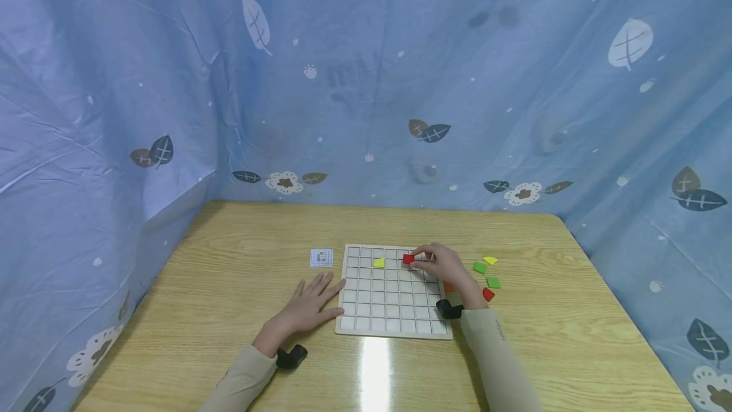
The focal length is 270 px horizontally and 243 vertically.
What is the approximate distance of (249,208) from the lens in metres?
0.72

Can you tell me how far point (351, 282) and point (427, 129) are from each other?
0.39 m

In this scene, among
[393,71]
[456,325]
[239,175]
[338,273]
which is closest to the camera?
[393,71]

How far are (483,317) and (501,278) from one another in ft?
0.68

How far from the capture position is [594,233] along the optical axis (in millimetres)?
647

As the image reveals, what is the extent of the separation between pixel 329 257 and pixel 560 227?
62.9 centimetres

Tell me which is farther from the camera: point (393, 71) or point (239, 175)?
point (239, 175)

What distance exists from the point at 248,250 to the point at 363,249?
27.2 centimetres

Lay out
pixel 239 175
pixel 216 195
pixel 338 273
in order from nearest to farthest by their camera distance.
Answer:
pixel 338 273 < pixel 239 175 < pixel 216 195

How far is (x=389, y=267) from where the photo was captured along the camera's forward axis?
0.61 metres

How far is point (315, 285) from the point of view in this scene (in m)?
0.56

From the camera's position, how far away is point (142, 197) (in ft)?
1.56

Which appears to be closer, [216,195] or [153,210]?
[153,210]

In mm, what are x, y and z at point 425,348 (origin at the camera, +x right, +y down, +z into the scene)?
(110, 288, 488)

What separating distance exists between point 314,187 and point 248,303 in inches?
12.92

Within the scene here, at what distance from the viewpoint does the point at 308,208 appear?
735 millimetres

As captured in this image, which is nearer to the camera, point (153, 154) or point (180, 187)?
point (153, 154)

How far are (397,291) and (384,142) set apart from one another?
355 millimetres

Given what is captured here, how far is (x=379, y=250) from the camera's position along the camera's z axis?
64.0 cm

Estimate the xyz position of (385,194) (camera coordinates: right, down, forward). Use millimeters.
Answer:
(53, -36, 707)

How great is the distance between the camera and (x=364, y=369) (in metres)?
0.46

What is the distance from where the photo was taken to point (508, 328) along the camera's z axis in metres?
0.53

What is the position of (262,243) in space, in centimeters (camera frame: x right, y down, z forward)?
(-24.7, 9.8, 64.3)
